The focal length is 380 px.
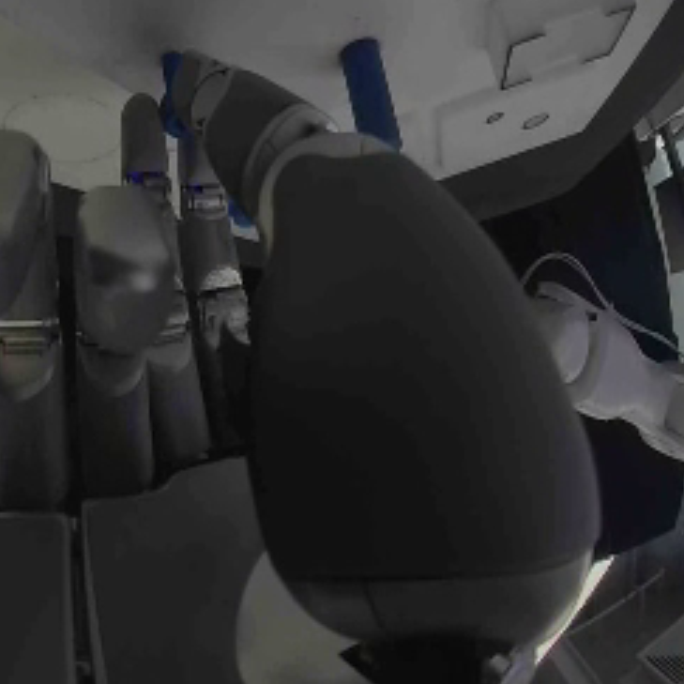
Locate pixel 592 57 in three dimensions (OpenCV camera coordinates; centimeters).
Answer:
(13.7, -10.7, 15.2)

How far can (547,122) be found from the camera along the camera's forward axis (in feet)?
0.91

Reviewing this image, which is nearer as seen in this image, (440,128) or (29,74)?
(29,74)

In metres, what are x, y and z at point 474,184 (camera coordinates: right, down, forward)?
(0.161, -0.142, 0.422)

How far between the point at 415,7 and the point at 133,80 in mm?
115

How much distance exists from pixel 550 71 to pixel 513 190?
1.142 ft

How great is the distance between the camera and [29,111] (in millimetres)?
113

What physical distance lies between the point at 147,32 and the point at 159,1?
0.49 inches

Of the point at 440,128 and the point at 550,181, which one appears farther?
the point at 550,181

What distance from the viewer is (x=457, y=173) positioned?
353 mm

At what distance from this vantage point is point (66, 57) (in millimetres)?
97

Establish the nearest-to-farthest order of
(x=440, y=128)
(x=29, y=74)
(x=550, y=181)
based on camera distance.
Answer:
(x=29, y=74)
(x=440, y=128)
(x=550, y=181)

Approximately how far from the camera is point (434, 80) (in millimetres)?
187

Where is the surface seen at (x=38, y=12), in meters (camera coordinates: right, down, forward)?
(-0.083, -0.069, 0.063)

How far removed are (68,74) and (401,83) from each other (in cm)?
16.3

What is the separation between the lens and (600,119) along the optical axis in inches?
12.40

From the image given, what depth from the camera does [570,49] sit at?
0.480 ft

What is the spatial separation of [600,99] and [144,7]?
349mm

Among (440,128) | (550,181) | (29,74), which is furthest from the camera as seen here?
(550,181)

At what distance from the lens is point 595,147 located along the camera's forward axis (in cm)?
41.3

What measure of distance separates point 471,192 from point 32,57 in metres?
0.47

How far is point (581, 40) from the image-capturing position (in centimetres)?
14.0
